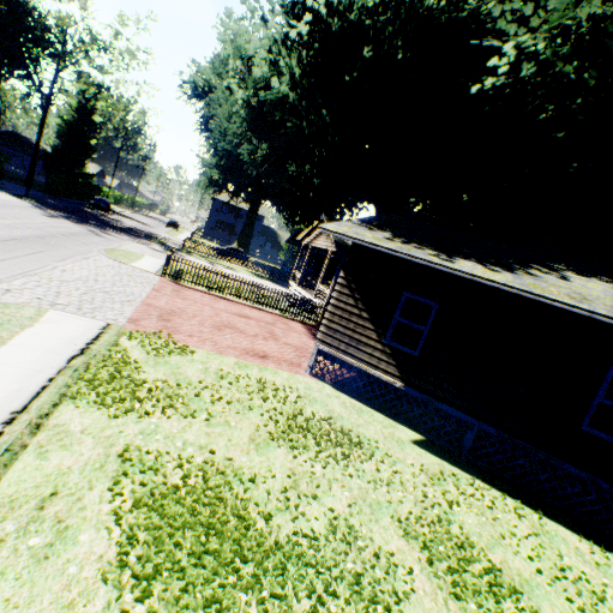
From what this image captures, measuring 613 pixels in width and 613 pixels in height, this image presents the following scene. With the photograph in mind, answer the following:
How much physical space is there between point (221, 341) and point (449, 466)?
7533 mm

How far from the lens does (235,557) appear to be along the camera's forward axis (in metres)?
4.44

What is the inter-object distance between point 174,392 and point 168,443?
71.0 inches

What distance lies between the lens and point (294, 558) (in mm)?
4690

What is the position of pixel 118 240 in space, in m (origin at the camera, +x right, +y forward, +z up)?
(-13.68, 27.52, 4.77)

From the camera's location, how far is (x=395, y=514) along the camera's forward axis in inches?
257

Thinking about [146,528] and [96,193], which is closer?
[146,528]

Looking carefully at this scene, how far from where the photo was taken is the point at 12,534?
371 cm

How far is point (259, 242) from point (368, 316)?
6612 cm

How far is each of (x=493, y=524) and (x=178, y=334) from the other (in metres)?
9.26

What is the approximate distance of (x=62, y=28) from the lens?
38.6 m

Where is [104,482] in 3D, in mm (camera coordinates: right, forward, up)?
(-2569, 4799, -2247)

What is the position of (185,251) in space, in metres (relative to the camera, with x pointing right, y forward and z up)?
(-11.96, 37.51, 5.41)

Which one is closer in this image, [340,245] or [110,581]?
[110,581]

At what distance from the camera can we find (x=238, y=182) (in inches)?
2212

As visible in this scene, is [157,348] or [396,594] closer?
[396,594]

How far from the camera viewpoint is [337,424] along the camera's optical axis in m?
9.38

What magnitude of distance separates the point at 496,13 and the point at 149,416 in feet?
45.5

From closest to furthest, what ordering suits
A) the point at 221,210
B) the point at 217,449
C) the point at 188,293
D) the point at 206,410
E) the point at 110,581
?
the point at 110,581 < the point at 217,449 < the point at 206,410 < the point at 188,293 < the point at 221,210

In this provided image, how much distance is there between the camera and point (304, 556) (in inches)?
188

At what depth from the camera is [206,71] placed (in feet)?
143

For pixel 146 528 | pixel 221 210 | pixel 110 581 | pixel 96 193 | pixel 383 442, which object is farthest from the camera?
pixel 221 210

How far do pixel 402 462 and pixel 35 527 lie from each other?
6.93 meters
